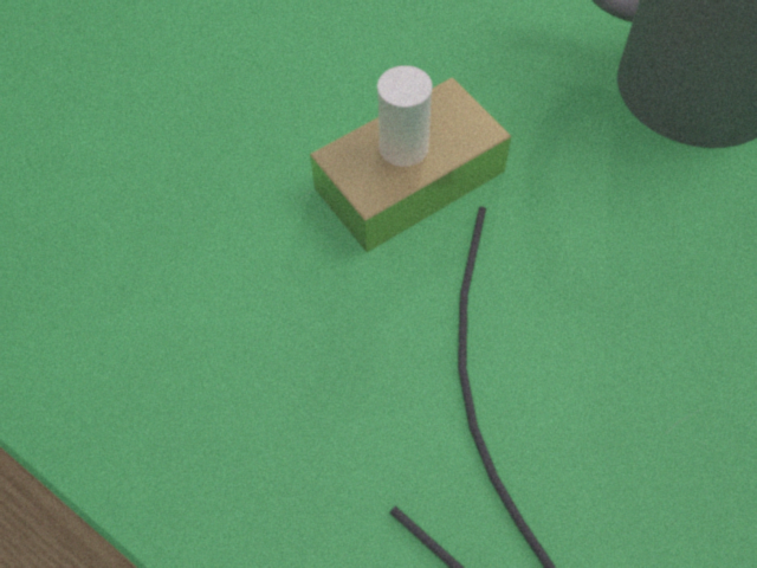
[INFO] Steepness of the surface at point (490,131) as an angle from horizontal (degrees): 0
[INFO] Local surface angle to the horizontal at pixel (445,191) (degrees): 90
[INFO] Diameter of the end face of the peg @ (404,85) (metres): 0.02
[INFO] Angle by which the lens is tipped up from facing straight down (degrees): 30
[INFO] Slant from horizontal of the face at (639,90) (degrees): 90
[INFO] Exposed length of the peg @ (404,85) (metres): 0.03
